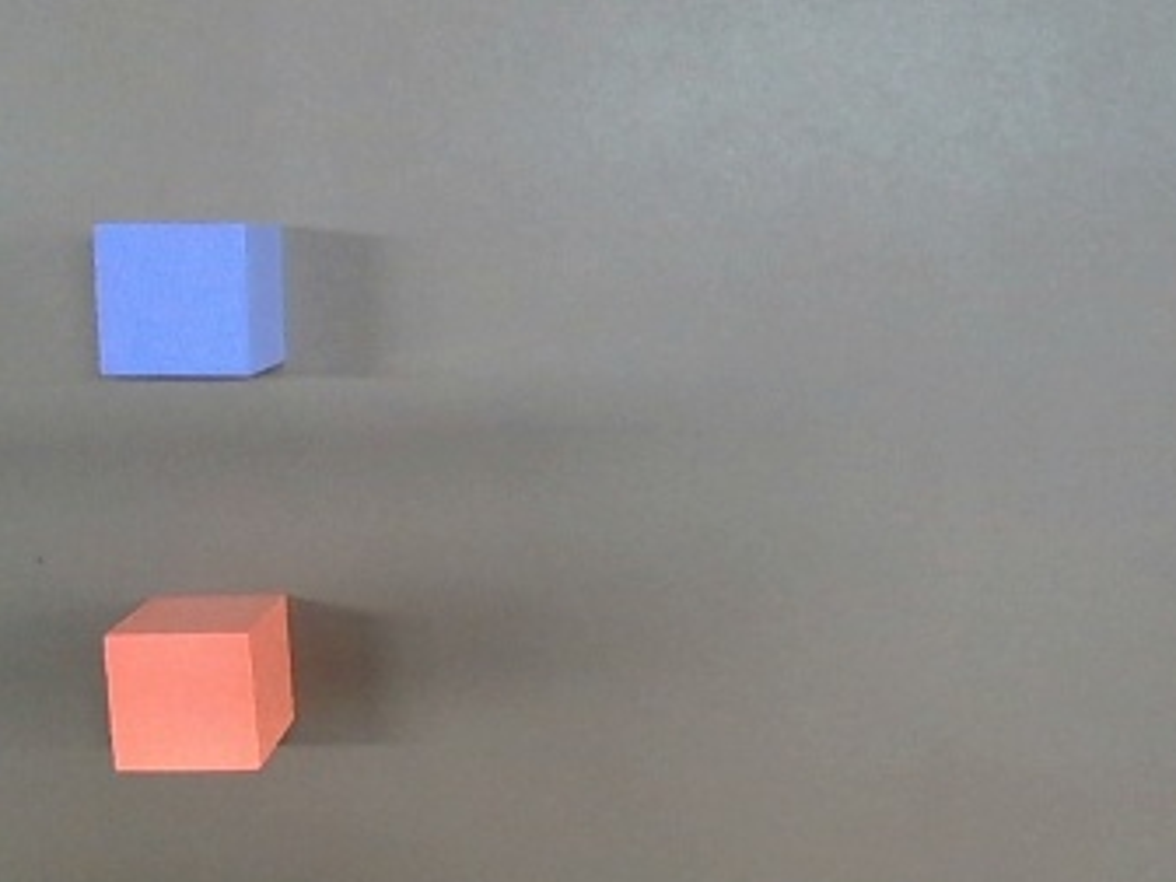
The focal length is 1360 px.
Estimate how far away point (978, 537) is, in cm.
60.9
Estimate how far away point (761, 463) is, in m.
0.605
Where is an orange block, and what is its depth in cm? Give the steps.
Position in the image: (194, 680)
Edge pixels: (106, 684), (295, 684)
Apparent span = 295 - 106 = 189 px
Physical span ≈ 8.0 cm
Distance = focal length · physical span / apparent span = 1360 · 8.0 / 189 = 57.6 cm
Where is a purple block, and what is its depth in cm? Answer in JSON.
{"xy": [190, 299], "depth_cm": 53.1}
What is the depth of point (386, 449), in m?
0.606
